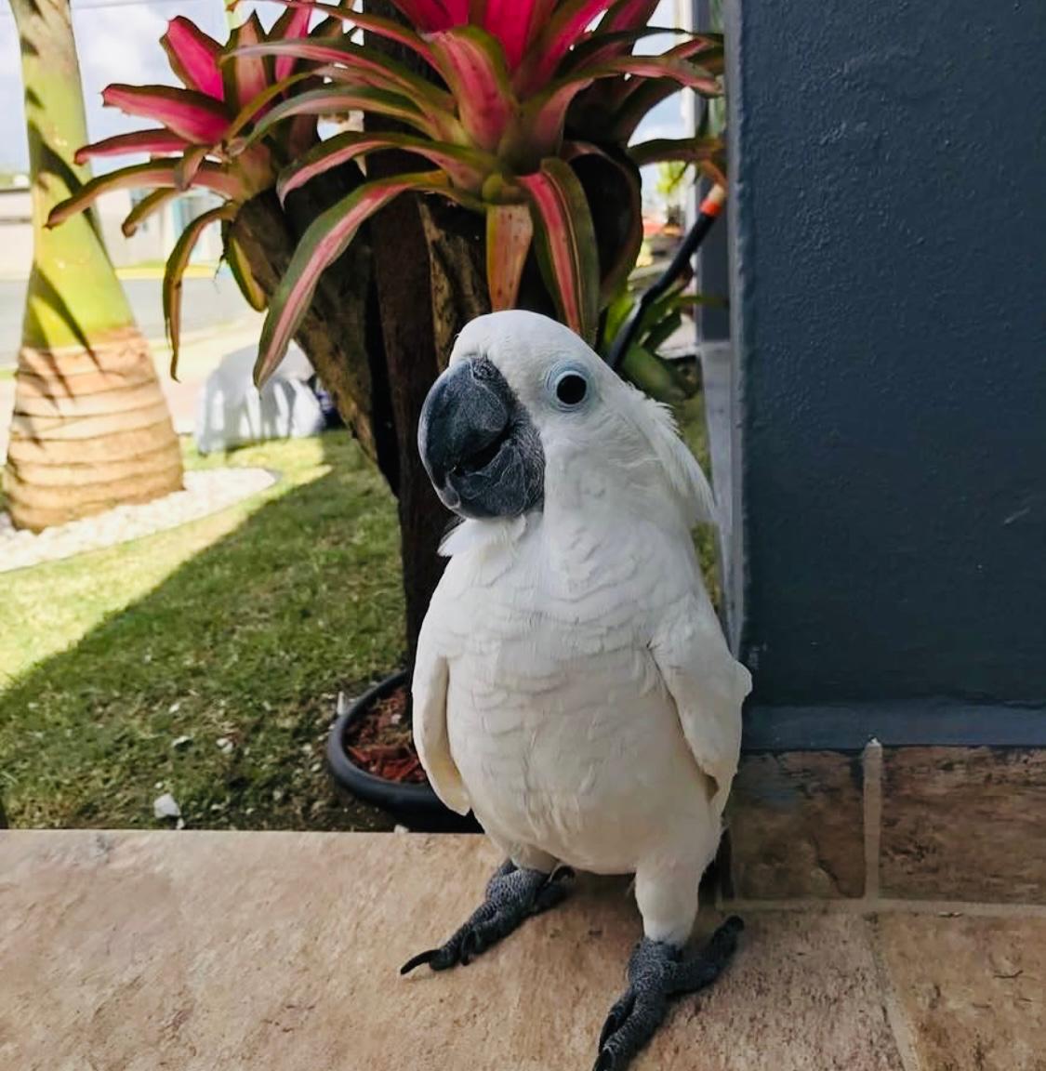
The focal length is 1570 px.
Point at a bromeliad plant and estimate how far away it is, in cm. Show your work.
Pixel: (205, 140)
Edge pixels: (174, 368), (289, 8)
Span in the image = sqrt((289 - 174)**2 + (368 - 8)**2) = 378 px
Physical span ~ 36.0 cm
Depth = focal length * physical span / span in the image = 1570 * 36.0 / 378 = 149.5 cm
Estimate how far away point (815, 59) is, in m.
1.217
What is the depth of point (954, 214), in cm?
122.9
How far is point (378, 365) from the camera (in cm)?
163.8
